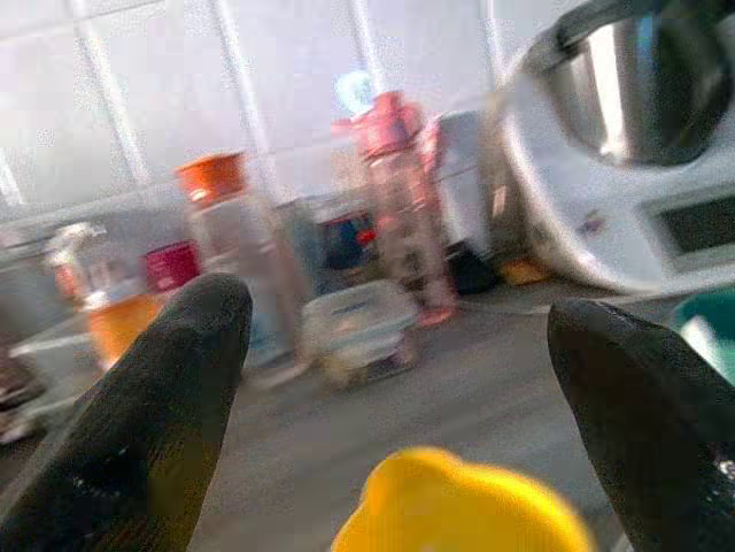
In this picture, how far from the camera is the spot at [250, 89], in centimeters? 65.6 cm
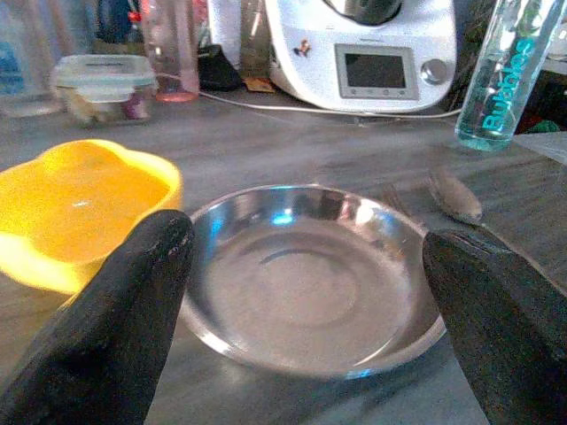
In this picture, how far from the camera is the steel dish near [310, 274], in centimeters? 23.3 cm
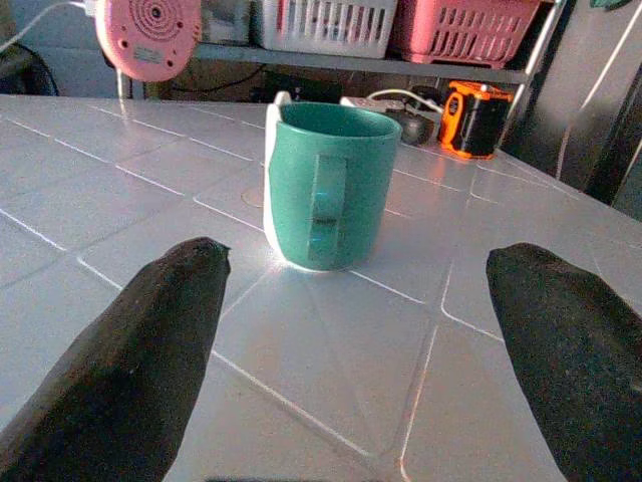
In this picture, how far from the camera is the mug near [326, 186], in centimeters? 22.2 cm
